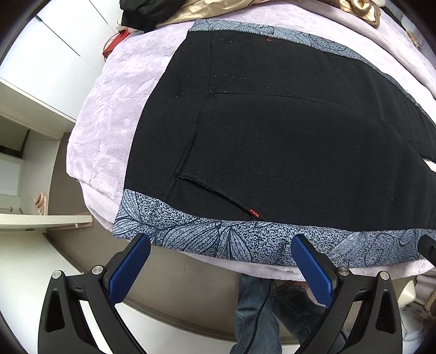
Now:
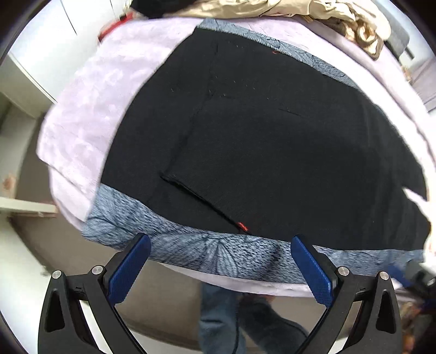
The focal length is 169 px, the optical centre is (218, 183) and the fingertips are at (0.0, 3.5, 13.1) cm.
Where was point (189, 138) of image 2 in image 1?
[196, 137]
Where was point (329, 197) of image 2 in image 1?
[340, 177]
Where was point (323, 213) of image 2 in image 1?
[334, 194]
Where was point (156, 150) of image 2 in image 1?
[168, 153]
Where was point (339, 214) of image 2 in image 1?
[353, 194]
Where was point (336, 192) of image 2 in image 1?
[348, 171]
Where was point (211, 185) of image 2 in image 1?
[221, 178]
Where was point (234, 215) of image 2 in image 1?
[244, 202]
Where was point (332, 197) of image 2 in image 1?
[344, 176]
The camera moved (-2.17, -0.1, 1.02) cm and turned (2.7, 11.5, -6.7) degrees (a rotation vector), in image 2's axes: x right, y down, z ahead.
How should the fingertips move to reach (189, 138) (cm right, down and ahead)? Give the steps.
In image 1: (196, 137)
Lens distortion: small
Without the rotation = (196, 137) rotated by (-2.7, -11.5, 6.7) degrees = (166, 139)
Disparity in x = 166 - 189 = -23 px
Pixels from centre = 166 - 218 = -52 px
Depth = (focal length · move right - pixels from centre · move ahead) / disparity = (169 · (-2.17) - (-52) · 1.02) / (-23) = (-366.73 - (-53.04)) / (-23) = -313.69 / (-23) = 13.6 cm
Right of the camera ≈ -2.4 cm
Down from the camera ≈ -3.8 cm
From the fingertips = (right, down, depth) - fingertips = (-2.4, -3.8, 13.6) - (0.0, 3.5, 13.1) = (-2.4, -7.3, 0.5) cm
Between the fingers? no
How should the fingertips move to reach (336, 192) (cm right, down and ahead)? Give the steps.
In image 1: (348, 171)
Lens distortion: too large to triangulate
Estimated depth ≈ 14.4 cm
Right of the camera ≈ 12.3 cm
Down from the camera ≈ 0.9 cm
From the fingertips = (right, down, depth) - fingertips = (12.3, 0.9, 14.4) - (0.0, 3.5, 13.1) = (12.3, -2.6, 1.3) cm
Between the fingers? no
